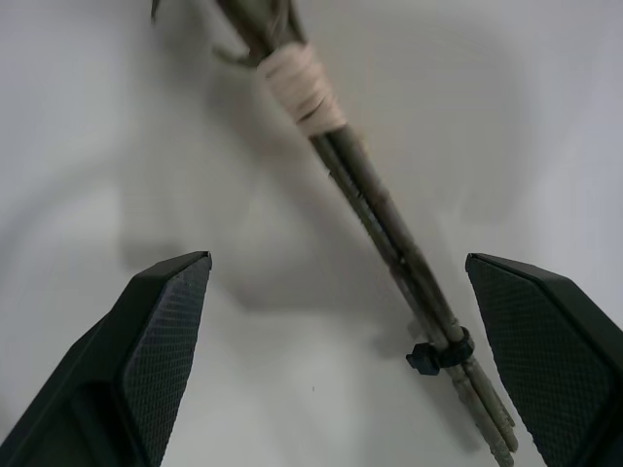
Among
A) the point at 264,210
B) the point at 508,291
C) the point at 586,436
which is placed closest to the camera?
the point at 586,436

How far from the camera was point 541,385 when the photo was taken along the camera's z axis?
0.072 meters

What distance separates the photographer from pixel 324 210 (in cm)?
11.0

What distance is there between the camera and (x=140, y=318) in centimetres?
6.6

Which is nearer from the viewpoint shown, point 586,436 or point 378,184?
point 586,436

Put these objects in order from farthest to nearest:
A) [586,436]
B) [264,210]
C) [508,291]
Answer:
[264,210] → [508,291] → [586,436]

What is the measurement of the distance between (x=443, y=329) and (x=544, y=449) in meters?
0.041

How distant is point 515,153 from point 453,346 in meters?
0.058

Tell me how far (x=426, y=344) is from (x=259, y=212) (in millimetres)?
63

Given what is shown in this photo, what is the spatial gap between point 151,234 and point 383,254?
0.066 m

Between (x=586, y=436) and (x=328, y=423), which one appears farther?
(x=328, y=423)

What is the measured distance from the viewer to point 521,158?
110mm

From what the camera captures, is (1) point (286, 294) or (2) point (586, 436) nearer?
(2) point (586, 436)

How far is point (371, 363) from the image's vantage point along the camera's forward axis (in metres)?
0.124

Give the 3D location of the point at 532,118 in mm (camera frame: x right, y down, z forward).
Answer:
(62, -33, 107)

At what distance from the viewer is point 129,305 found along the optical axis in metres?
0.070

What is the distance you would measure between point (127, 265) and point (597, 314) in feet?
0.375

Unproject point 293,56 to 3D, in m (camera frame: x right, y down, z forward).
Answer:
(-0.004, -0.038, 0.082)

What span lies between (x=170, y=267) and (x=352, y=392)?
0.076 m

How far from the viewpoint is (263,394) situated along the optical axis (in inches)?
4.90

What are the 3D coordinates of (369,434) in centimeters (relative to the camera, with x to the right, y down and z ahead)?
(1.9, 6.7, 12.9)

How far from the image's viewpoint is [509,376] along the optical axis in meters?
0.082

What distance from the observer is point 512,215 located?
0.370ft
